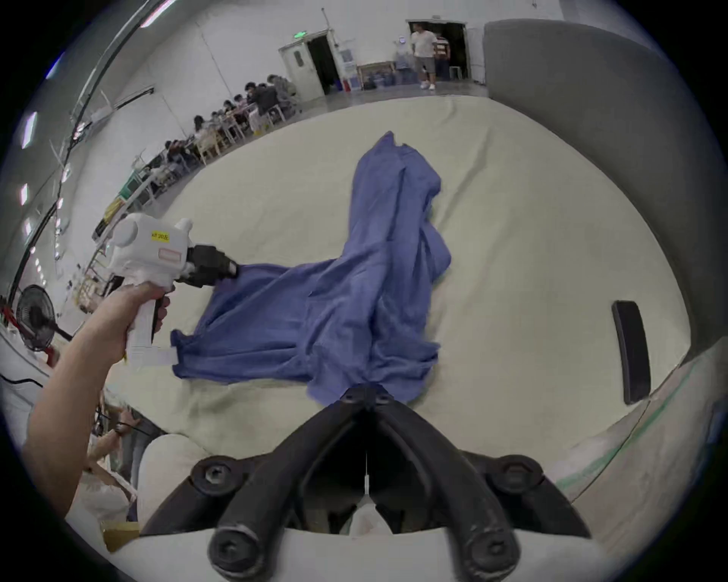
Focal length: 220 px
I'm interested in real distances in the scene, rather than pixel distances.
How much is the distance from the spot at pixel (287, 190) to the spot at pixel (211, 132)?
=> The spot at pixel (287, 190) and the spot at pixel (211, 132) are 543.9 cm apart.
How much is the distance from the spot at pixel (300, 232) to the spot at pixel (226, 244)?
=> The spot at pixel (300, 232) and the spot at pixel (226, 244) are 20.8 cm apart.
How much is the distance from the spot at pixel (415, 341) to the spot at pixel (231, 294)?
=> The spot at pixel (415, 341) and the spot at pixel (231, 294) are 28.9 cm apart.
Of the two, the spot at pixel (376, 326) and the spot at pixel (287, 190), which is closest to the camera?
=> Of the spot at pixel (287, 190) and the spot at pixel (376, 326), the one nearer the lens is the spot at pixel (376, 326).
Guess how far the spot at pixel (231, 294) is from the lens.
=> In camera coordinates, the spot at pixel (231, 294) has a depth of 31.0 cm.
